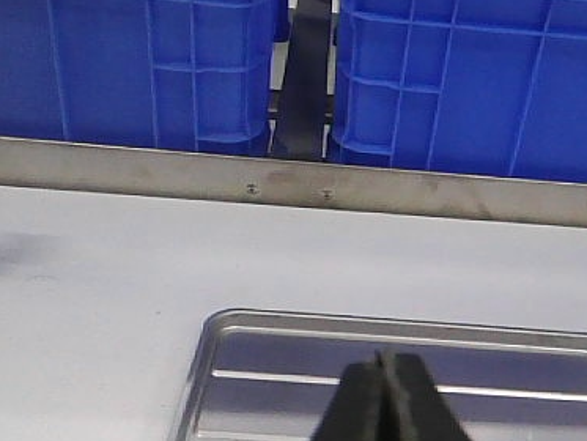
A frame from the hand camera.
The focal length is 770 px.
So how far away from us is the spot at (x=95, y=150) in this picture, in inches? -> That's 23.0 inches.
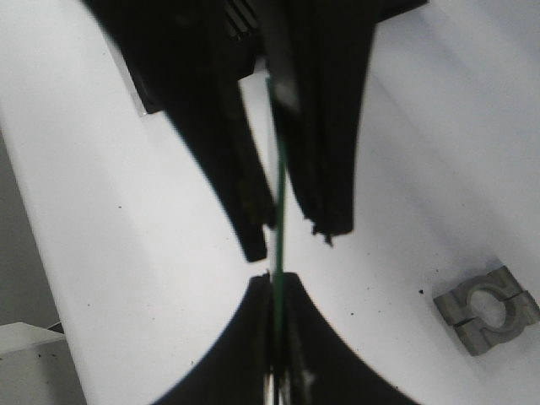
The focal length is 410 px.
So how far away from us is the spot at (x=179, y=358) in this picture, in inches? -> That's 10.1 inches.
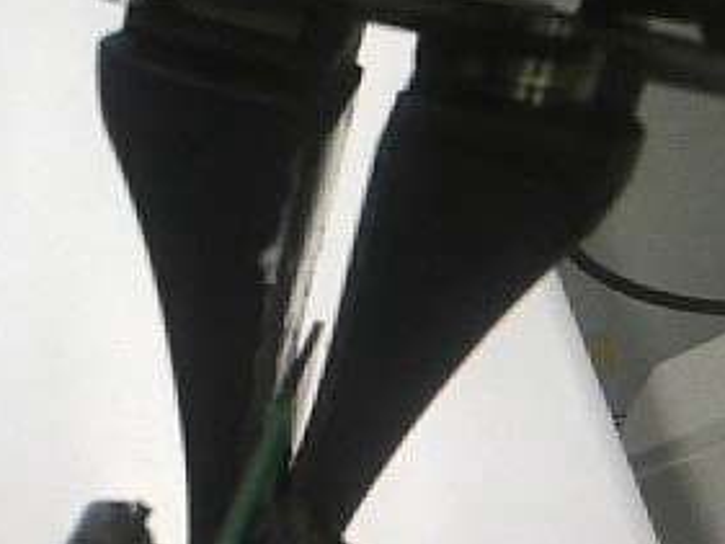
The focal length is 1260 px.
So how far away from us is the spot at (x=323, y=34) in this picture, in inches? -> That's 4.6 inches.
